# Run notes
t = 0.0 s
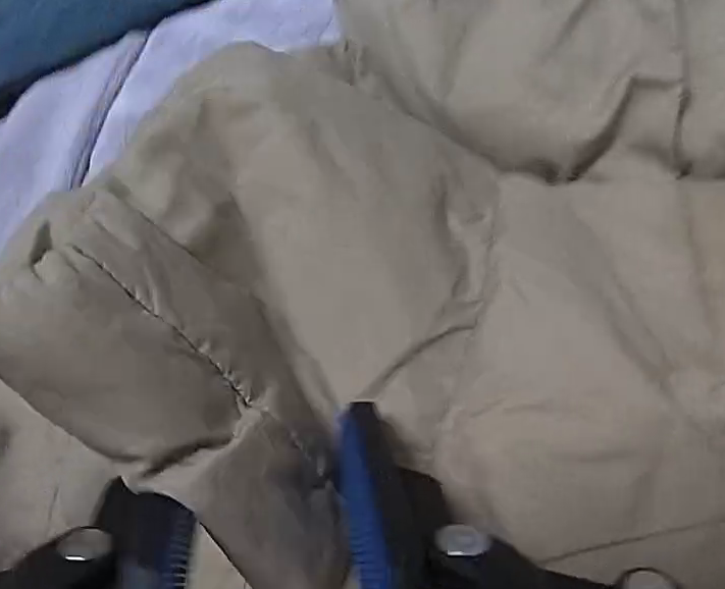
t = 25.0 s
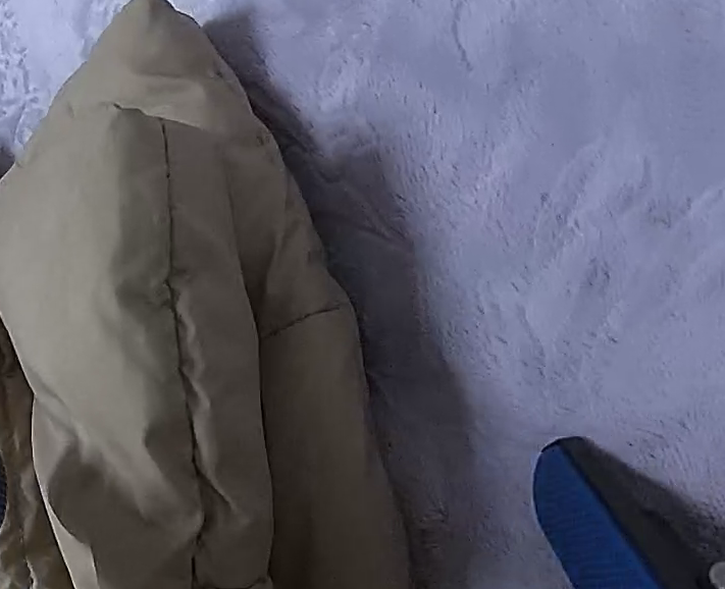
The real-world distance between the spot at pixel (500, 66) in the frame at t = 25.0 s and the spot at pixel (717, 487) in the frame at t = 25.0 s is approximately 8.9 cm.
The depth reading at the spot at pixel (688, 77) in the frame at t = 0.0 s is 16.5 cm.
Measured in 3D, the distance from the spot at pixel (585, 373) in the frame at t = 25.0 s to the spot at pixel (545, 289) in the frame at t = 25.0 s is 1.8 cm.
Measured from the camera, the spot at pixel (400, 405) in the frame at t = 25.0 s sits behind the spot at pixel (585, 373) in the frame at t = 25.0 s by 2.9 cm.
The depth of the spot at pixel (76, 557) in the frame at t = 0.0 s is 7.2 cm.
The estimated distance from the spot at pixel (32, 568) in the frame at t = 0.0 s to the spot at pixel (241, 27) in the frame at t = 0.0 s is 34.3 cm.
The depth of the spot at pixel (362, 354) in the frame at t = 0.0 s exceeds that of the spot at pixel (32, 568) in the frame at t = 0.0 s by 8.6 cm.
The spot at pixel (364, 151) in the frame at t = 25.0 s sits 14.3 cm from the camera.
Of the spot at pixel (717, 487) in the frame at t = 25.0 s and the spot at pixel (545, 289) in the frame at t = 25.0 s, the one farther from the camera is the spot at pixel (545, 289) in the frame at t = 25.0 s.
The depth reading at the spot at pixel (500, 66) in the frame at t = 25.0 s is 11.7 cm.
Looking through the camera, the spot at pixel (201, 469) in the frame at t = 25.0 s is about 10.6 cm away.
